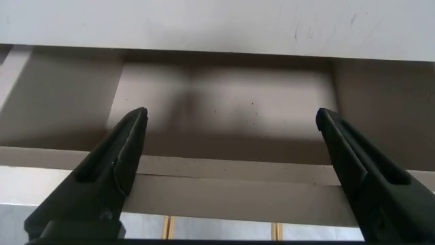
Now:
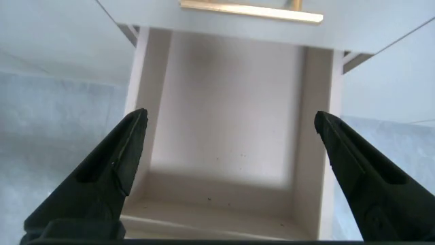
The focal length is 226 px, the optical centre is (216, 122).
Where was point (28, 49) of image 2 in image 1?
out of view
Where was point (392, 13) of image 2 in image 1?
out of view
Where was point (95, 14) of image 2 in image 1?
out of view
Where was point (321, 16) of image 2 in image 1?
out of view
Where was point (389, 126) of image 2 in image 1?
out of view
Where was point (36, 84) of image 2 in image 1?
out of view
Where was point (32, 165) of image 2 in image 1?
out of view
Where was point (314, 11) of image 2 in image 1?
out of view
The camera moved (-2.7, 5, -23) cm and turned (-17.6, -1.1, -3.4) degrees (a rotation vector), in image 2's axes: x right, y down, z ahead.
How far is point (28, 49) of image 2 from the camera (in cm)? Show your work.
Same point in image 1: out of view, so can't triangulate
Depth ≈ 49.2 cm
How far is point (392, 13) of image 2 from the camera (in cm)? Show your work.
Same point in image 1: out of view, so can't triangulate
Depth ≈ 22.1 cm
